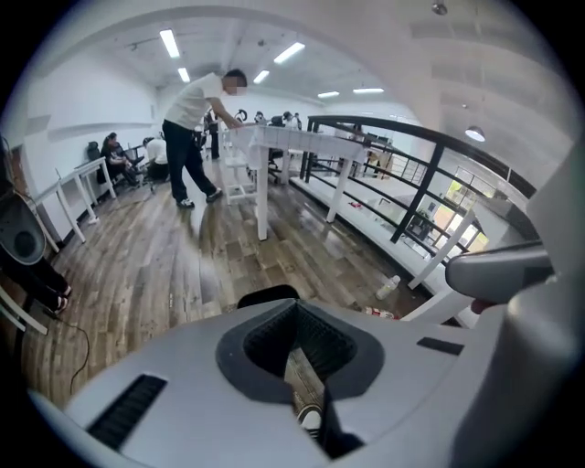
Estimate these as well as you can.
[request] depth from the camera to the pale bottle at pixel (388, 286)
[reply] Around 67.7 centimeters.
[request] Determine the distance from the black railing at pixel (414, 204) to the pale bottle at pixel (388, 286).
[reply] Around 66.7 centimeters.
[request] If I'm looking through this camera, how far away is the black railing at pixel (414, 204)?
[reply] Around 85.3 centimeters.
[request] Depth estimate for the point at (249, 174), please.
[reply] Around 228.3 centimeters.
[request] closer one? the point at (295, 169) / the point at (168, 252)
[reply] The point at (168, 252).
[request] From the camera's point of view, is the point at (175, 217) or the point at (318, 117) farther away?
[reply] The point at (318, 117).
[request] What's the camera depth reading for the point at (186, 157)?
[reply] Around 107.4 centimeters.
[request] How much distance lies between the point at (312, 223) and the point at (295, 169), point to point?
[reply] Around 196.5 centimeters.
